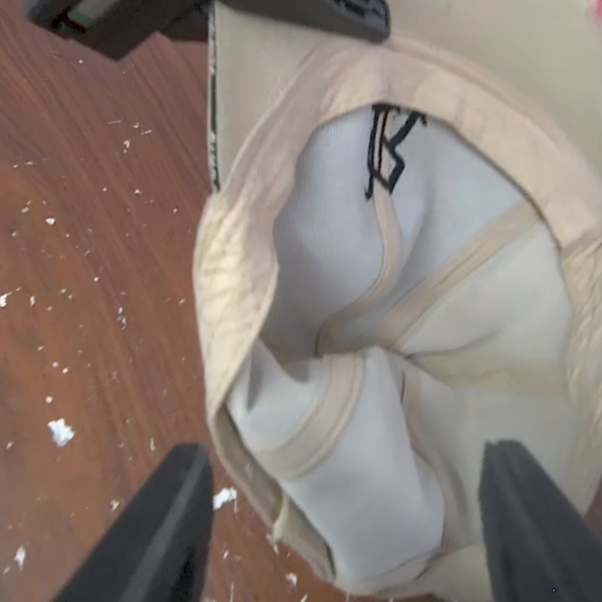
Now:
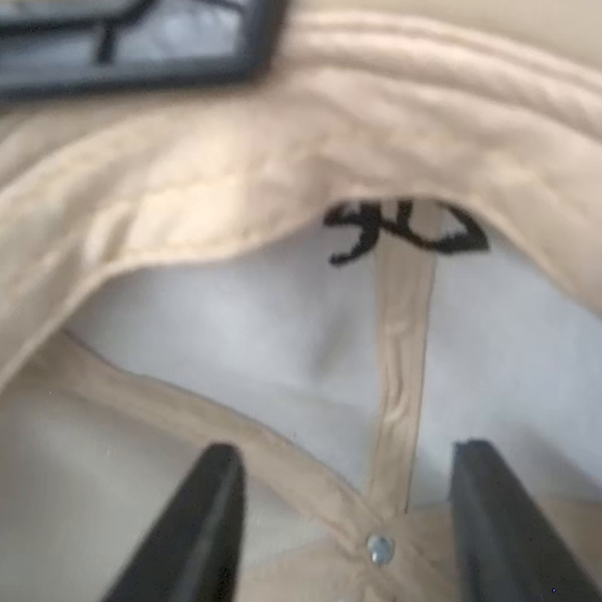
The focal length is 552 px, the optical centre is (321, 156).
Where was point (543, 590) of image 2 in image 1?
on the gripper
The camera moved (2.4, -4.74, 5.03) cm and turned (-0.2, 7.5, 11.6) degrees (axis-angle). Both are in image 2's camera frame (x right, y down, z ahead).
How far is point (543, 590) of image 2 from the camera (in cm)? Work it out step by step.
Same point in image 1: it moves with the camera, so can't triangulate
Estimated depth ~ 6.4 cm
